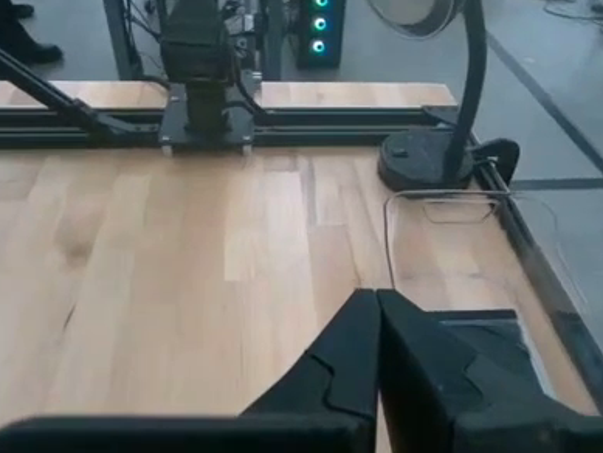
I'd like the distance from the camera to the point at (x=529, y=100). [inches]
108.7 in
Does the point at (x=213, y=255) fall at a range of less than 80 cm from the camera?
yes
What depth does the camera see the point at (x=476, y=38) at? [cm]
55.0 cm
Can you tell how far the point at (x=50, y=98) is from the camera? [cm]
65.7 cm
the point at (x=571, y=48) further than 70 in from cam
yes
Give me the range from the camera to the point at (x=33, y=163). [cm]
67.0 cm
